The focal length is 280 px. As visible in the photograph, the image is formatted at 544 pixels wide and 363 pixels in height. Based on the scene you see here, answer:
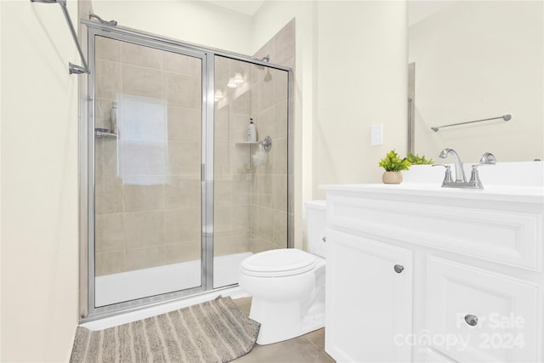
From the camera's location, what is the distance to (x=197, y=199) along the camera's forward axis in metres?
2.10

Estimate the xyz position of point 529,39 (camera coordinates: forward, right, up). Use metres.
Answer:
(1.14, 1.05, 0.58)

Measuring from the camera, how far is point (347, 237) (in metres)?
1.17

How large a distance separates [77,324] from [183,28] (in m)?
2.38

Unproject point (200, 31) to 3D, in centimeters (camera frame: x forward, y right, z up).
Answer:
(258, -66, 139)

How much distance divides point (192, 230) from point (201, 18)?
6.34ft

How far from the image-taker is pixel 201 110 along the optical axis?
6.72 ft

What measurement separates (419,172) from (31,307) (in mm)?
1676

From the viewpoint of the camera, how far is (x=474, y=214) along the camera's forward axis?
0.76 m

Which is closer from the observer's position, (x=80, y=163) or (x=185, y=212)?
(x=80, y=163)

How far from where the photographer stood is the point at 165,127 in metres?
2.15

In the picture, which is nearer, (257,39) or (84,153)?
(84,153)

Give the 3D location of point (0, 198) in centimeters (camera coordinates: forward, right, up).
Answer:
(58, -57, -4)

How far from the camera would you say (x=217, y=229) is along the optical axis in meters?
2.14

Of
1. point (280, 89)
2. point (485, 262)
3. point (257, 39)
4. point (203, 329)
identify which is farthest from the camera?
point (257, 39)

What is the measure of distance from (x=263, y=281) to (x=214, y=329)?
47 centimetres

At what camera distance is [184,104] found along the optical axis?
213 centimetres

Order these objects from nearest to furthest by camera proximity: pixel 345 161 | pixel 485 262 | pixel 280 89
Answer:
pixel 485 262, pixel 345 161, pixel 280 89

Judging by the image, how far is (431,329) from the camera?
861 millimetres

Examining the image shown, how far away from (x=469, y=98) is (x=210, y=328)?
1.81 meters

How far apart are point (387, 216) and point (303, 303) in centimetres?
91

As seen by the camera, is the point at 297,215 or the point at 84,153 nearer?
the point at 84,153

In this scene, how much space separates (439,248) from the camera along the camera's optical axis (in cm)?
84
